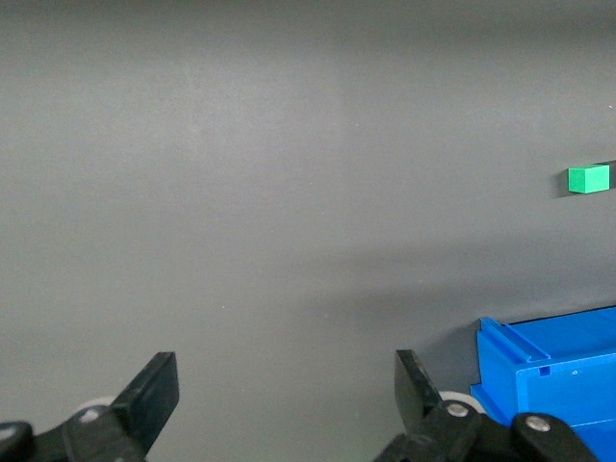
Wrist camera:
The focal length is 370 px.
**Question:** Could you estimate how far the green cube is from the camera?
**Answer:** 52.9 centimeters

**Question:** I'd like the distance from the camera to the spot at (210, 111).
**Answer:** 52.7 centimeters

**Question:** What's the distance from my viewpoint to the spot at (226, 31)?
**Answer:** 50.9 centimeters

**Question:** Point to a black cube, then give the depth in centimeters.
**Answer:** I can't tell, because I don't see any black cube.

